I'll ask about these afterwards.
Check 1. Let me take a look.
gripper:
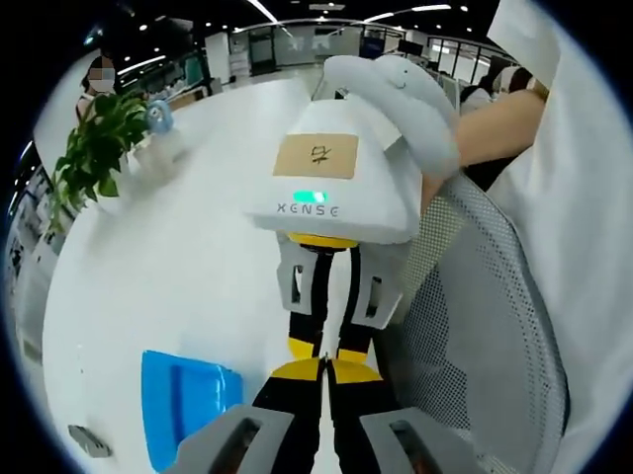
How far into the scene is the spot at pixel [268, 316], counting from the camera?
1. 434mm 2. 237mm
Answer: 2
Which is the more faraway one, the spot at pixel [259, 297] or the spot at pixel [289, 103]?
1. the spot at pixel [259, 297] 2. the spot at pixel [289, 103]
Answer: 2
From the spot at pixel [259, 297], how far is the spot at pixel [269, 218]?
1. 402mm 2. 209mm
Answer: 2
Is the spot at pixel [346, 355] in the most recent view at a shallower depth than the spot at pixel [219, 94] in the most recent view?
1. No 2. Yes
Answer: 2
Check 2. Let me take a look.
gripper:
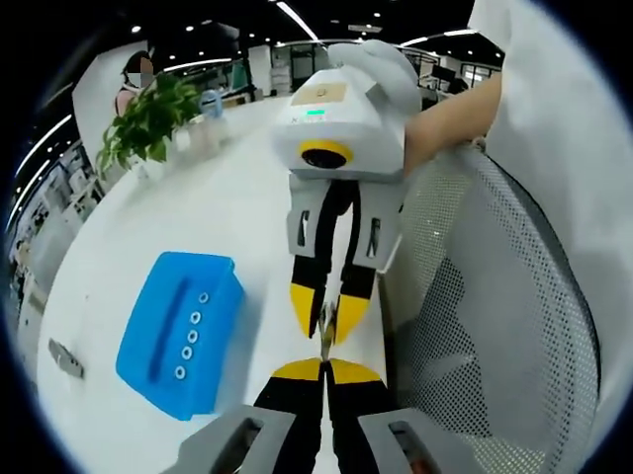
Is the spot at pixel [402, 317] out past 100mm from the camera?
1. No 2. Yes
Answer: 2
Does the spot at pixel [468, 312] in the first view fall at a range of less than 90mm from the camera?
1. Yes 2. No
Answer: 2
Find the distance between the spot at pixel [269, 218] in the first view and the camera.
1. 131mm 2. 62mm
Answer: 2
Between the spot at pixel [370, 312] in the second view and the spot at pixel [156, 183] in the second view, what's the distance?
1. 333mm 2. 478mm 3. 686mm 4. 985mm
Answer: 3
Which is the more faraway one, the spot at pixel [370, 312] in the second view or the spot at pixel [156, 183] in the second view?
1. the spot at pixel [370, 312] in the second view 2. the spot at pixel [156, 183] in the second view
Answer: 2
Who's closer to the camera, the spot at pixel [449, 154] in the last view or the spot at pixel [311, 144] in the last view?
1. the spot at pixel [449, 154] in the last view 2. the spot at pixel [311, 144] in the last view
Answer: 2
